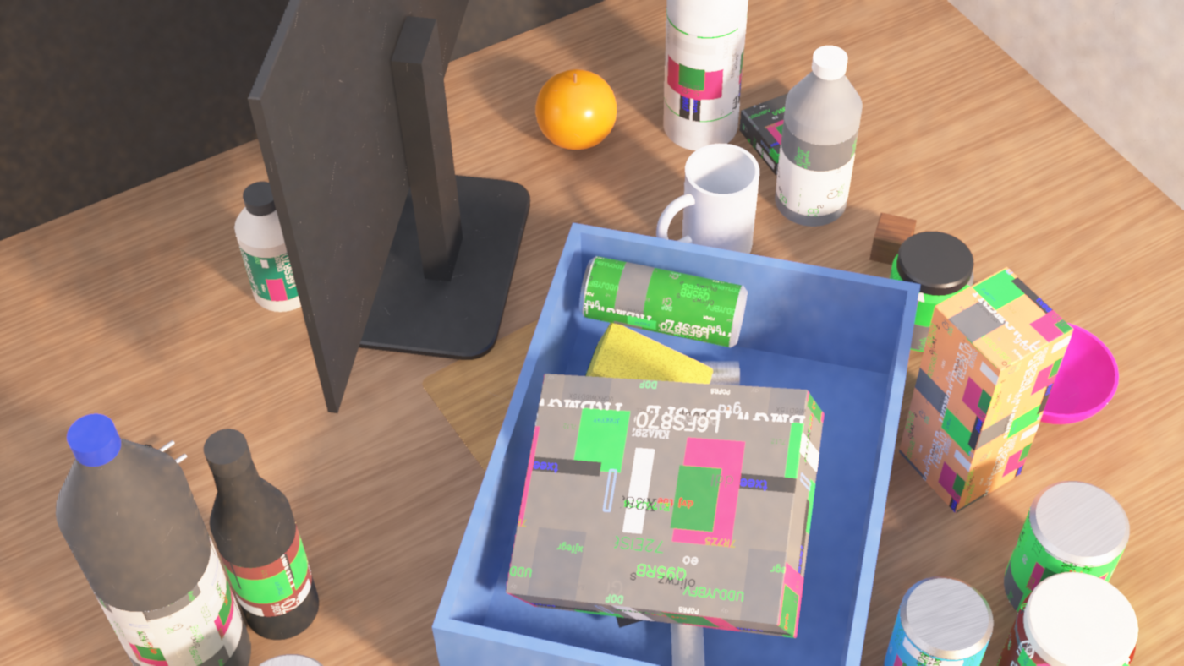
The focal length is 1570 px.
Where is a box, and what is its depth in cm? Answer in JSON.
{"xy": [669, 502], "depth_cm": 114.3}
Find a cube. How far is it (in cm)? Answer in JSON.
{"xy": [890, 237], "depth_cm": 146.0}
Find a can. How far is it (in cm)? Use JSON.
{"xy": [663, 301], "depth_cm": 129.2}
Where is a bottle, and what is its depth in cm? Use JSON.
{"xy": [819, 142], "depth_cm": 142.6}
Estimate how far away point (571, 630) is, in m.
1.247
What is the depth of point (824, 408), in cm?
137.7
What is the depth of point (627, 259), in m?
1.364
